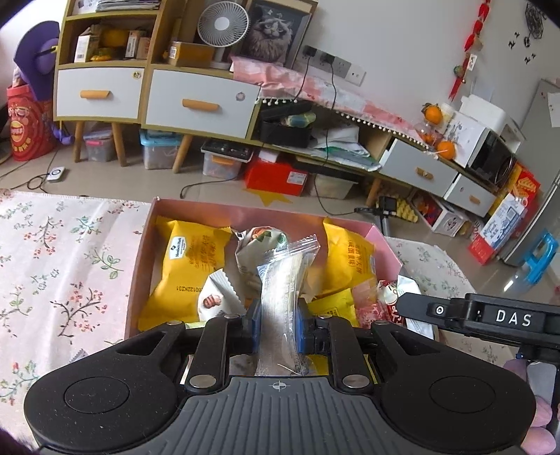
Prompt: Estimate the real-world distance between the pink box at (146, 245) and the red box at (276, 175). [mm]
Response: approx. 847 millimeters

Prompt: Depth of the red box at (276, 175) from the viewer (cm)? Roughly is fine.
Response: approx. 98 centimeters

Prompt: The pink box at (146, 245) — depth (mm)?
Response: approx. 180 millimeters

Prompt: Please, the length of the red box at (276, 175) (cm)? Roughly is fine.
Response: approx. 24 centimeters

